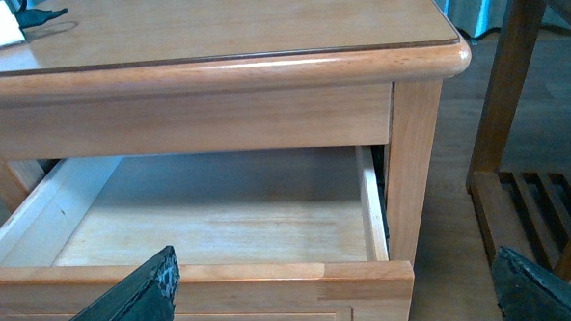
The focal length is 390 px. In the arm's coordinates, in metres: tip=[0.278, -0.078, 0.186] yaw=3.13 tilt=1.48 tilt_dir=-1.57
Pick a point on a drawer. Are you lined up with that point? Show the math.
Drawer: at (291, 289)
Where the gripper would land, going straight down: below the image
Gap right in the image ≈ -0.027 m
Gap up in the image ≈ 0.090 m
Image right, in the arm's axes = (cos(yaw), sin(yaw)) = (cos(3.13), sin(3.13)) = (-1.000, 0.012)
Image up, in the arm's axes = (-sin(yaw), cos(yaw)) = (-0.012, -1.000)
Move = gap right · image right + gap up · image up = -0.027 · (-1.000, 0.012) + 0.090 · (-0.012, -1.000) = (0.026, -0.090) m
Target = tip + move = (0.278, -0.078) + (0.026, -0.090) = (0.304, -0.168) m
Distance to move = √(0.026² + (-0.090)²) = 0.094 m
Lined up (within 0.02 m)? 0.094 ≥ 0.02, so no
